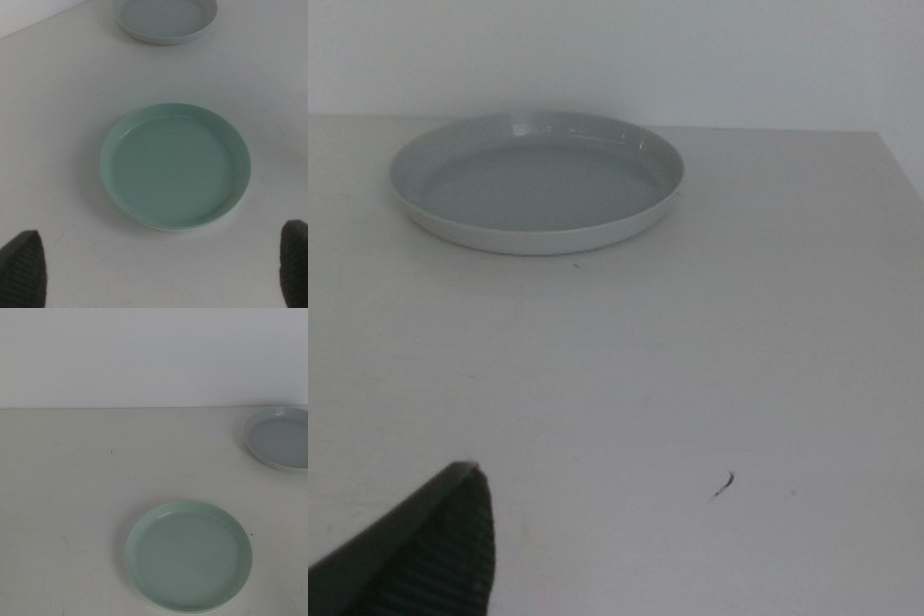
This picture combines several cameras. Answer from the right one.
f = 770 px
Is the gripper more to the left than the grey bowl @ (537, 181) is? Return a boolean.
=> false
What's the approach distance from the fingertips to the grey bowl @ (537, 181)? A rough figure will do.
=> 42 cm
